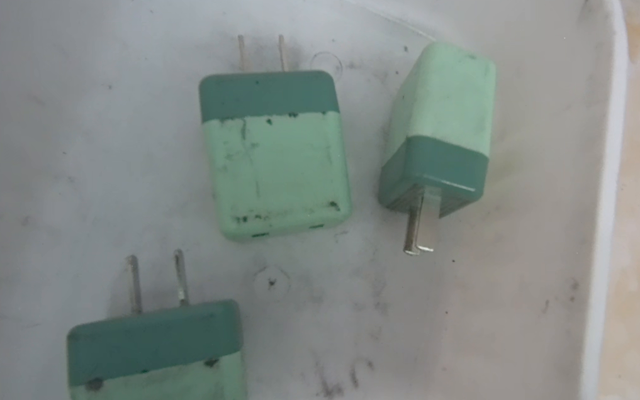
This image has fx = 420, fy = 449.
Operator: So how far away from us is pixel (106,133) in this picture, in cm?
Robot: 15.4 centimetres
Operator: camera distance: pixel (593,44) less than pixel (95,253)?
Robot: yes
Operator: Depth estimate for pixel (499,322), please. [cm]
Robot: 12.5 centimetres
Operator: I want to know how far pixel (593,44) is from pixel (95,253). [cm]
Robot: 16.2 centimetres
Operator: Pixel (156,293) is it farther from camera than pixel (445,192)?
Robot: yes
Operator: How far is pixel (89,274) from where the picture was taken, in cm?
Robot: 14.5 centimetres
